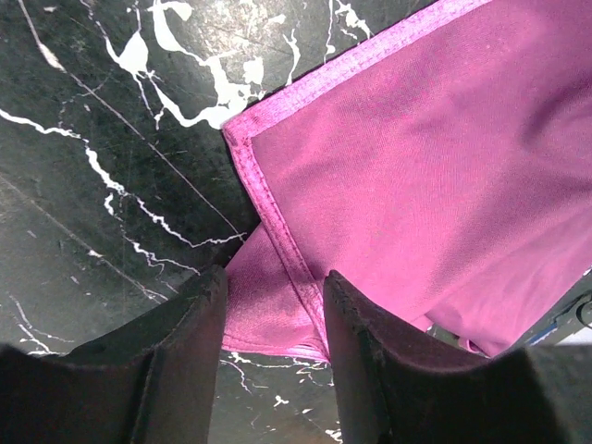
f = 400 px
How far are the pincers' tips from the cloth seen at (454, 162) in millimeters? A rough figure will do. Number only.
89
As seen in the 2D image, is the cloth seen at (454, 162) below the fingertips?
no
